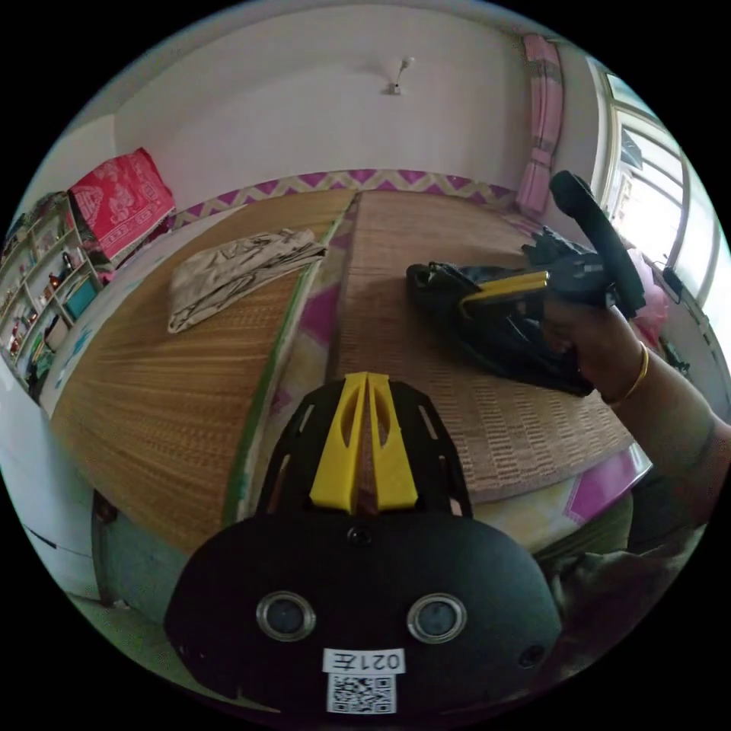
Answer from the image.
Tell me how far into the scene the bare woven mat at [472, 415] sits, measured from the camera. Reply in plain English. From the look of it, the bare woven mat at [472, 415] is 26.0 cm from the camera.
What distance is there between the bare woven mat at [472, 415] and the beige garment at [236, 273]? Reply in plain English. Going straight from the bare woven mat at [472, 415] to the beige garment at [236, 273] covers 49.8 cm.
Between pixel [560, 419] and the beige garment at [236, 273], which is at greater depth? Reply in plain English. Between pixel [560, 419] and the beige garment at [236, 273], the greater distance from the camera belongs to the beige garment at [236, 273].
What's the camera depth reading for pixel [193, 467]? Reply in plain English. Relative to the camera, pixel [193, 467] sits at a depth of 20.8 cm.
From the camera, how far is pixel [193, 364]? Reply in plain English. From the viewpoint of this photo, pixel [193, 364] is 30.3 cm away.
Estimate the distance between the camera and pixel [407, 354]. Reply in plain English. Looking through the camera, pixel [407, 354] is about 31.6 cm away.
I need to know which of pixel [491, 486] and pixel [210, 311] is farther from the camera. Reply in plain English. Between pixel [491, 486] and pixel [210, 311], the one lying at greater depth is pixel [210, 311].
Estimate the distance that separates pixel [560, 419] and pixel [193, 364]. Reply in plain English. Pixel [560, 419] and pixel [193, 364] sit about 61.6 cm from each other.
